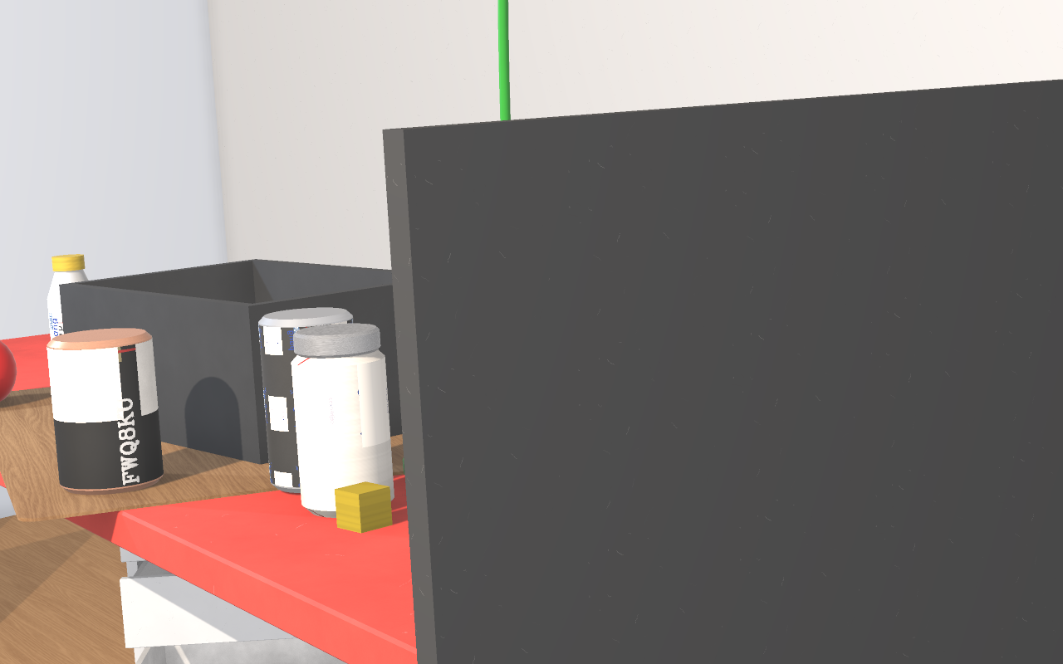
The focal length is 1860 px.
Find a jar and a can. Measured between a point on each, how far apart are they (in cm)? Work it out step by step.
Jar: pixel (340, 412), depth ≈ 120.4 cm
Can: pixel (105, 411), depth ≈ 130.6 cm
Difference across the image ≈ 17.5 cm
Depth difference = 130.6 − 120.4 = 10.2 cm
Total distance = √(difference across the image² + depth difference²) = √(17.5² + 10.2²) = 20.3 cm
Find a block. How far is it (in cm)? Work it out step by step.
Position in the image: (363, 507)
Edges: (335, 509), (390, 505)
Size in the image = √((390 − 335)² + (509 − 505)²) = 55 px
Physical size ≈ 3.5 cm
Depth = focal length × physical size ÷ size in the image = 1860 × 3.5 ÷ 55 = 118.4 cm
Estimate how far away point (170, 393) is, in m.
1.478
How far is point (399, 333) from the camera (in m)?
0.885
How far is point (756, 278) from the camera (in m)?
0.983
